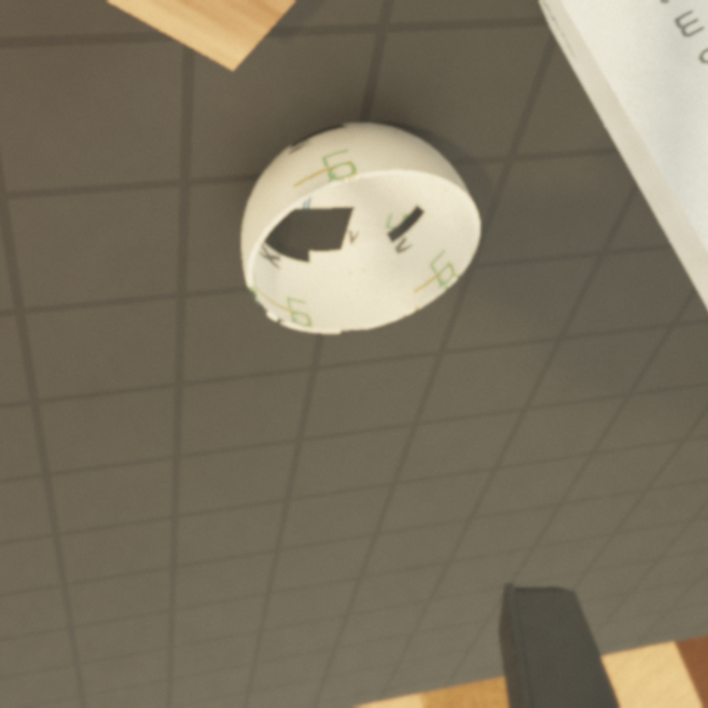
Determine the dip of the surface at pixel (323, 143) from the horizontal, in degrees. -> 71
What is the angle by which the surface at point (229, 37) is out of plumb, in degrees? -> 90
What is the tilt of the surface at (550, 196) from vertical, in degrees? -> 90
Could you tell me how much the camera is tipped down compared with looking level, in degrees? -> 34
